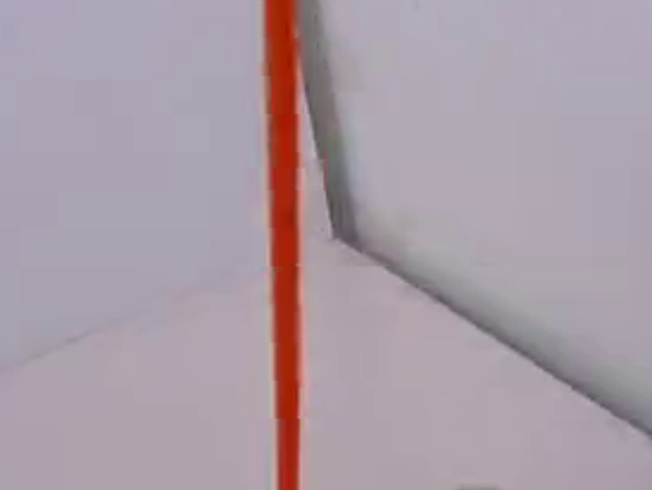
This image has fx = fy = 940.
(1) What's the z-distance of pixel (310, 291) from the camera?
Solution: Approx. 925 mm
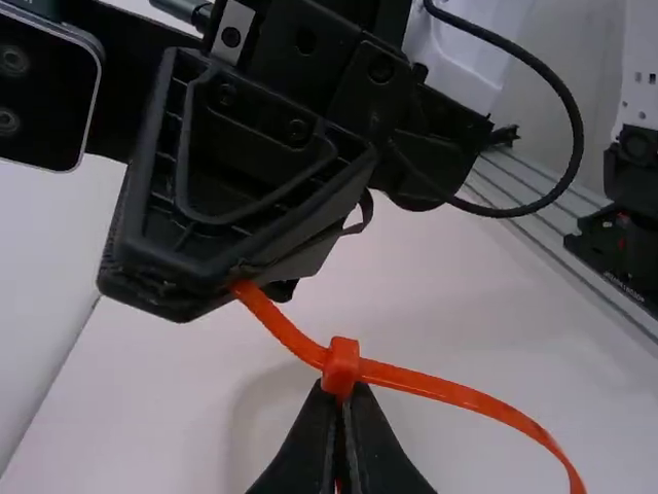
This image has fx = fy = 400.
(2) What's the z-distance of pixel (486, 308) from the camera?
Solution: Approx. 478 mm
